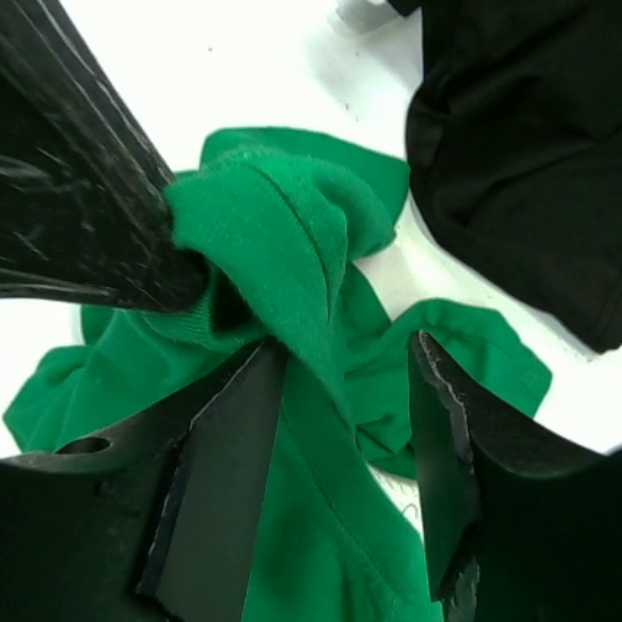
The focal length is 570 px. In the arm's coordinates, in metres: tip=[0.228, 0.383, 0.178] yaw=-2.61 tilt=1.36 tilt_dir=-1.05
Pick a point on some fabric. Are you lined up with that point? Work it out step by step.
Fabric: at (283, 206)
Going straight down, the gripper lands at: (341, 455)
Error right in the image: about -0.013 m
Error up in the image: about 0.010 m
Image right, in the arm's axes = (cos(yaw), sin(yaw)) = (cos(-2.61), sin(-2.61)) = (-0.862, -0.507)
Image up, in the arm's axes = (-sin(yaw), cos(yaw)) = (0.507, -0.862)
Move = error right * image right + error up * image up = -0.013 * (-0.862, -0.507) + 0.010 * (0.507, -0.862) = (0.016, -0.002) m
Target = tip + move = (0.228, 0.383) + (0.016, -0.002) = (0.244, 0.381) m
Length of the move = sqrt(0.016^2 + (-0.002)^2) = 0.016 m
Lined up (within 0.02 m)? 0.016 < 0.02, so yes
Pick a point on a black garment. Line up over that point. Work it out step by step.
Black garment: at (593, 50)
Going straight down, the gripper lands at: (341, 455)
Error right in the image: about 0.154 m
Error up in the image: about 0.247 m
Image right, in the arm's axes = (cos(yaw), sin(yaw)) = (cos(-2.61), sin(-2.61)) = (-0.862, -0.507)
Image up, in the arm's axes = (-sin(yaw), cos(yaw)) = (0.507, -0.862)
Move = error right * image right + error up * image up = 0.154 * (-0.862, -0.507) + 0.247 * (0.507, -0.862) = (-0.008, -0.291) m
Target = tip + move = (0.228, 0.383) + (-0.008, -0.291) = (0.220, 0.092) m
Length of the move = sqrt((-0.008)^2 + (-0.291)^2) = 0.291 m
Lined up to begin with (within 0.02 m)? 0.291 >= 0.02, so no
